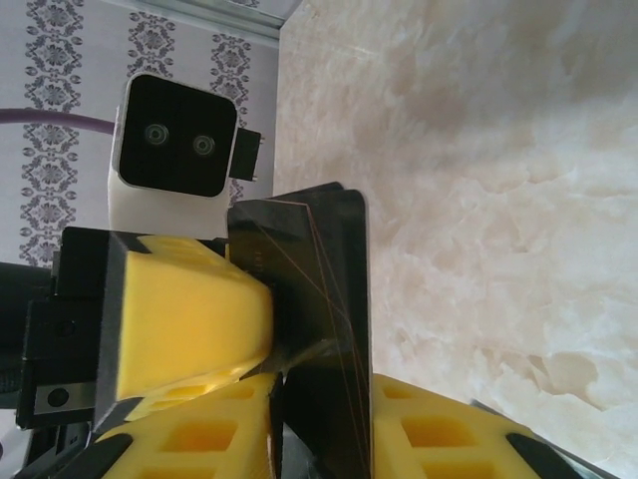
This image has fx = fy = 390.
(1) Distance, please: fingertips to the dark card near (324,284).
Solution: 3.2 cm
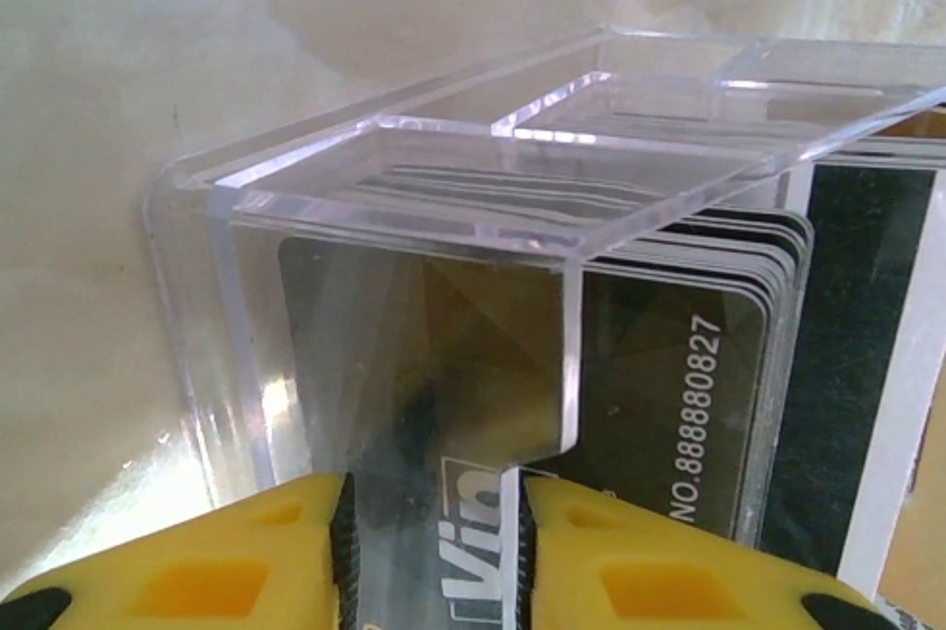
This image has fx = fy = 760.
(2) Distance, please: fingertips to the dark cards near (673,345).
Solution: 3.7 cm
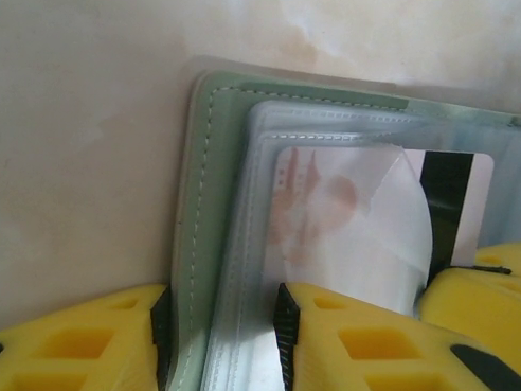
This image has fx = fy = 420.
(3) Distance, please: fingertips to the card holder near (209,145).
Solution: 3.7 cm
